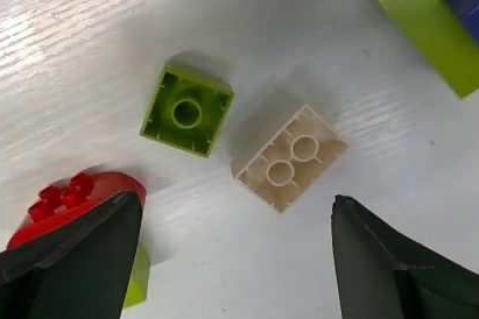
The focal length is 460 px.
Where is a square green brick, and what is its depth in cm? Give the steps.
Location: (190, 105)
Endpoints: (153, 98), (223, 122)
Size in the image = √((223 - 153)² + (122 - 98)²) = 74 px
Actual size ≈ 3.2 cm
Distance from the camera = focal length · actual size / size in the image = 460 · 3.2 / 74 = 19.9 cm
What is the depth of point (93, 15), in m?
0.197
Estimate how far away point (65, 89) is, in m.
0.207
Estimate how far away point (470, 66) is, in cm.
19.2
